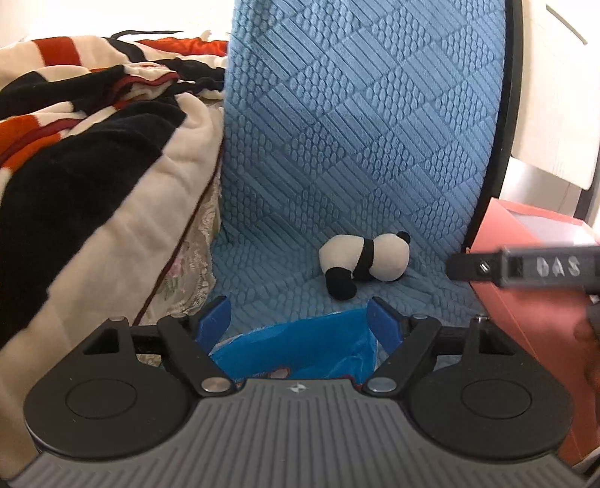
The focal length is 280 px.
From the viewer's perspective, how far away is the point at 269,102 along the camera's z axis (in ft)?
0.980

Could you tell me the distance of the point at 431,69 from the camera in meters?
0.271

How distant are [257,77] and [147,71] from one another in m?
0.148

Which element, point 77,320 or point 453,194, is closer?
point 77,320

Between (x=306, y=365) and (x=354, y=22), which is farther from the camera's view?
(x=354, y=22)

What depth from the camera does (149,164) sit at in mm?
201

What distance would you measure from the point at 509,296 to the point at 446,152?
0.650 ft

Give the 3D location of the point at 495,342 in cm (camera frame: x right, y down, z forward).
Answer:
(6.7, 3.7, 7.5)

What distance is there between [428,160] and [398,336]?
0.965ft

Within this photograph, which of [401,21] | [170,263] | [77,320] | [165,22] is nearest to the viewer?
[77,320]

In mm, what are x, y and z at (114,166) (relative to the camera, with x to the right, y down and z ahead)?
(-135, -50, 168)

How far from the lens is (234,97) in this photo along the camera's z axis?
0.950 ft

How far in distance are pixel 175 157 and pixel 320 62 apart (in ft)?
0.627

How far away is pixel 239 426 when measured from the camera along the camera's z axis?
1.82 inches

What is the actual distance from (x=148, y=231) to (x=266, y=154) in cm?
18.4

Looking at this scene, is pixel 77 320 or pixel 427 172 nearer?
pixel 77 320

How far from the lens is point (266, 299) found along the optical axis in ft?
0.952

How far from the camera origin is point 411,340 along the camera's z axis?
0.081 m

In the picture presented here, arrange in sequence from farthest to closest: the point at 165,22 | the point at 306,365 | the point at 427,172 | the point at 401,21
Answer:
1. the point at 165,22
2. the point at 427,172
3. the point at 401,21
4. the point at 306,365

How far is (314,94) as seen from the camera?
29.6 cm

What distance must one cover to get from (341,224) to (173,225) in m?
0.221

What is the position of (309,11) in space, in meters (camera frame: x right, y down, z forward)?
(0.010, -0.257, 0.246)

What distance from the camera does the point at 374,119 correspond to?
1.007 ft
